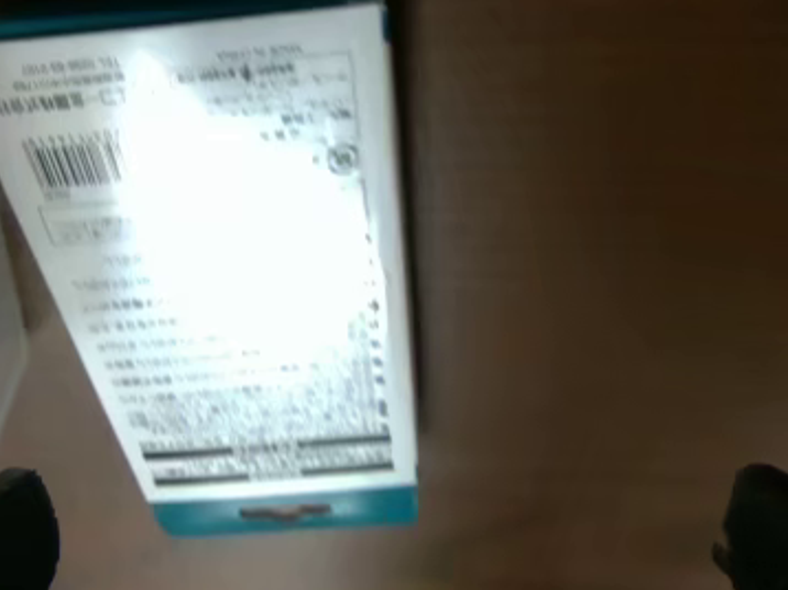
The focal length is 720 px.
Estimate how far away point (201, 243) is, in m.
0.145
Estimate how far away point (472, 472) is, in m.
0.228
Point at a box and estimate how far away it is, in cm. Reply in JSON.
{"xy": [185, 119], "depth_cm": 12.8}
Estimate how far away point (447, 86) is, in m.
0.151
